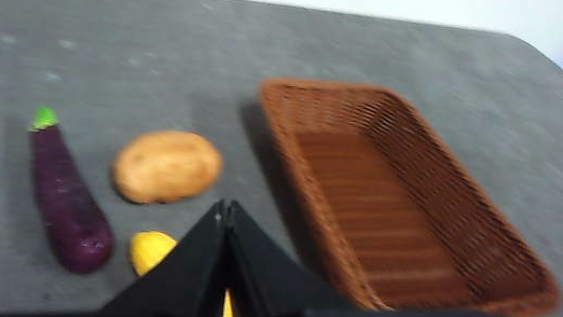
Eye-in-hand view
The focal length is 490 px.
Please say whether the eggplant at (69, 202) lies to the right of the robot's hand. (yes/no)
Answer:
no
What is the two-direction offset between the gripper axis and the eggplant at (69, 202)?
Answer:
It's 117 millimetres left and 115 millimetres down in the gripper's frame.
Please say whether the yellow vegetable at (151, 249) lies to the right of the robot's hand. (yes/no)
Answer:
no
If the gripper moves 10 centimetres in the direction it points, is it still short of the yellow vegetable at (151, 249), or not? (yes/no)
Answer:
yes
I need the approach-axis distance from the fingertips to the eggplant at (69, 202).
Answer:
It's 206 millimetres.
